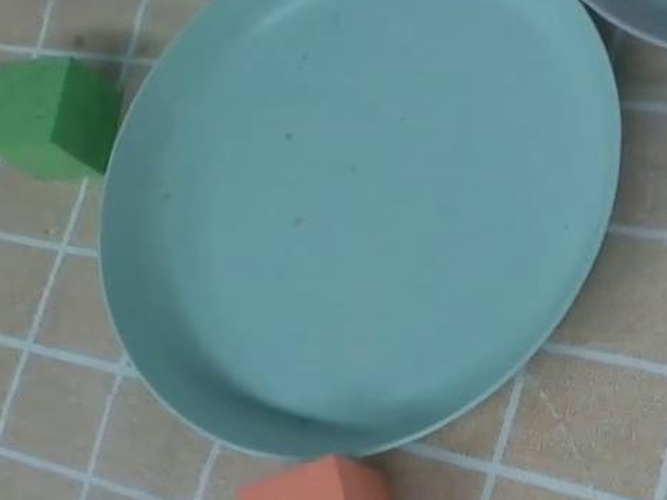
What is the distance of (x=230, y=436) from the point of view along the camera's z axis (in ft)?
1.347

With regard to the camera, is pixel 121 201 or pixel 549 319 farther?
pixel 121 201

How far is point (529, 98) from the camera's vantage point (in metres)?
0.418

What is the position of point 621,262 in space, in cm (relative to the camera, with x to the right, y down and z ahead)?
(8.5, 0.4, 39.1)

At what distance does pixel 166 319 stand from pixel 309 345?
5.7cm

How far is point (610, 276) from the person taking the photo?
0.391 m

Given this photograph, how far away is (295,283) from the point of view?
17.28 inches

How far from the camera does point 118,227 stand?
46.5 cm

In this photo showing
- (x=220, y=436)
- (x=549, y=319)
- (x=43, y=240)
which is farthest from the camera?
(x=43, y=240)

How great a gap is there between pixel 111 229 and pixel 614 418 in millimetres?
191

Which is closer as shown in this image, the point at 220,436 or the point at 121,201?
the point at 220,436

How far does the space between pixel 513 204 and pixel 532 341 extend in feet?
0.160

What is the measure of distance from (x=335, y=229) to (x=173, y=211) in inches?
2.65

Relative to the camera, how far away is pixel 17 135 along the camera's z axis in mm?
475

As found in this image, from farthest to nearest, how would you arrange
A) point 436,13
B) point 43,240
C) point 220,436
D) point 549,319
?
1. point 43,240
2. point 436,13
3. point 220,436
4. point 549,319

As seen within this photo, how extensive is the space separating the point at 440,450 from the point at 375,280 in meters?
0.061

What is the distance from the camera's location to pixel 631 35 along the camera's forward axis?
41.5 cm

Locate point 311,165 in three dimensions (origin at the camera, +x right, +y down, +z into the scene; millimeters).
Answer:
(-8, -29, 451)

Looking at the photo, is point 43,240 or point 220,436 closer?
point 220,436

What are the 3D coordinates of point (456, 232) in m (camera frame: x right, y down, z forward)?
(0.039, -0.006, 0.417)

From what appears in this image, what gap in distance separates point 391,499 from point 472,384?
4.4cm

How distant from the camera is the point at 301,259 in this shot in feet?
1.446

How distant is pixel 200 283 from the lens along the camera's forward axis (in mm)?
456
